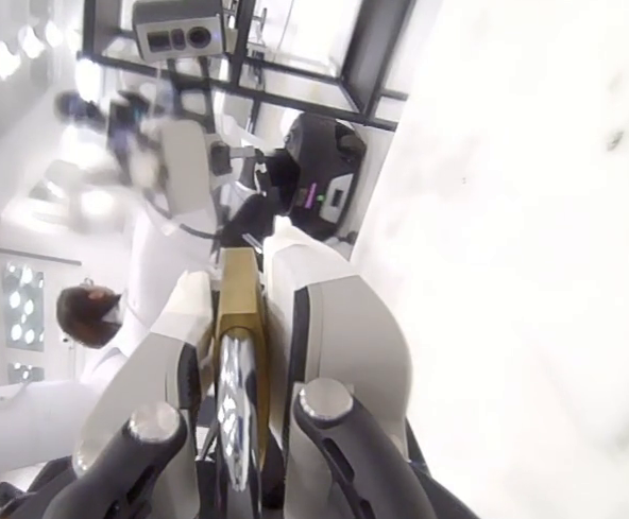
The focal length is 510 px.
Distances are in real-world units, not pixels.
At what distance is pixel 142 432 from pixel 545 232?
0.288 metres

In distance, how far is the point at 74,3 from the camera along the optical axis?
503.0cm

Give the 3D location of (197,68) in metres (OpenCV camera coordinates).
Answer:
(-0.094, -0.153, 0.411)

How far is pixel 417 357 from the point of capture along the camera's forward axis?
43.6cm

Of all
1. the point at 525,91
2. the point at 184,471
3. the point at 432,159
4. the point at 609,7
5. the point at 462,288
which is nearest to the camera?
the point at 184,471

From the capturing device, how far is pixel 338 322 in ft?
0.322

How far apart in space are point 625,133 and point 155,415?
0.276 metres

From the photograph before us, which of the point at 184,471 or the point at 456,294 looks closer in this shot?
the point at 184,471

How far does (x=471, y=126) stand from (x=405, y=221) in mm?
115

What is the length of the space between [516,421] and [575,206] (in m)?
0.128

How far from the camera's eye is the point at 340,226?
2517mm

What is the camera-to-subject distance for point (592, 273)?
0.900ft

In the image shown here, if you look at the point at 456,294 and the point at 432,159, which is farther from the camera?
the point at 432,159

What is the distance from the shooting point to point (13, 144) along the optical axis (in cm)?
483.3

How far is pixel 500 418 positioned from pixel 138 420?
0.943 feet

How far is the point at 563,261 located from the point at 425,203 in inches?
7.37

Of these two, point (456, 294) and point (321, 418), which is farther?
point (456, 294)

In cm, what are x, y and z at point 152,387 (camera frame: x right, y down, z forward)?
(-3.0, 2.4, 9.0)

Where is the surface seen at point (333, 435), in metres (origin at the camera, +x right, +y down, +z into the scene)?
(0.003, 0.029, 0.082)

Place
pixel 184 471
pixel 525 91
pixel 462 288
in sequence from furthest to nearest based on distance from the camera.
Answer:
pixel 462 288 > pixel 525 91 > pixel 184 471

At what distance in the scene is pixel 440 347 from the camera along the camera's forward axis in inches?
15.86

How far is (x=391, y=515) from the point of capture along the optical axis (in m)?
0.070

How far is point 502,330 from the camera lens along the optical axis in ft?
1.100
